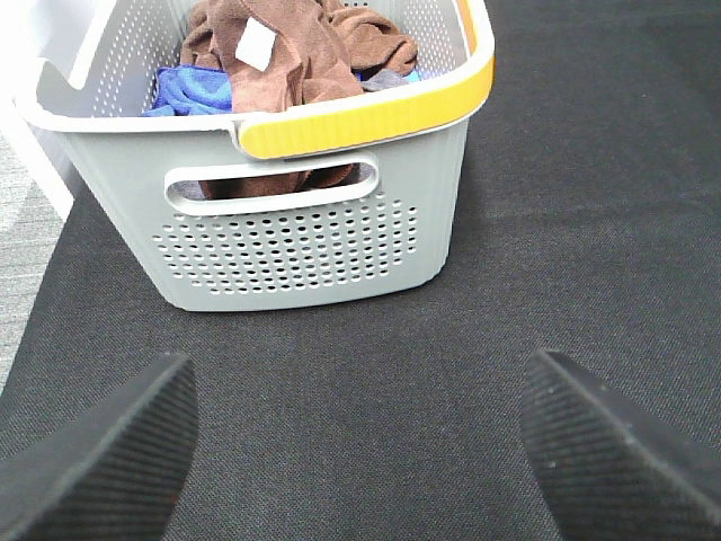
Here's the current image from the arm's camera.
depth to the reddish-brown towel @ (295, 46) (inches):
18.6
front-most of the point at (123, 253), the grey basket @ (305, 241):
grey basket @ (305, 241)
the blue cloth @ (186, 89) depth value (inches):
19.1
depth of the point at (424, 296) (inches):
16.9
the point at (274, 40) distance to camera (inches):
18.0
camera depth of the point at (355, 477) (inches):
13.6
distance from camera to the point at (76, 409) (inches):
15.3
